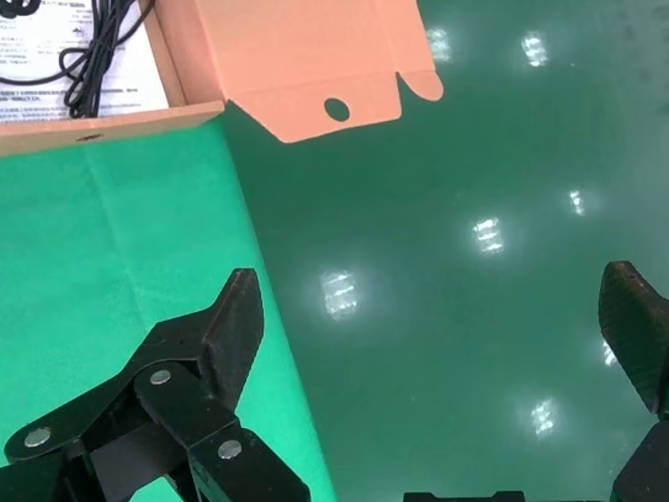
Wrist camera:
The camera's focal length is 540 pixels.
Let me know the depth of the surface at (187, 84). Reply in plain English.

The surface at (187, 84) lies at roughly 44.0 cm from the camera.

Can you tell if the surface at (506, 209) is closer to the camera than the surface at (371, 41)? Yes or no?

no

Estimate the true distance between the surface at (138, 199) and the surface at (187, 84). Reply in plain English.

The surface at (138, 199) and the surface at (187, 84) are 10.2 cm apart.

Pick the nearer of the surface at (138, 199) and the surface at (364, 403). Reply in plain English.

Measured from the camera, the closer of the surface at (138, 199) and the surface at (364, 403) is the surface at (138, 199).

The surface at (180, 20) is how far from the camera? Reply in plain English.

From the lens, the surface at (180, 20) is about 43.2 cm away.

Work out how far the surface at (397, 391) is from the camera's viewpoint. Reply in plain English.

Along the camera's viewing axis, the surface at (397, 391) is 54.4 cm out.

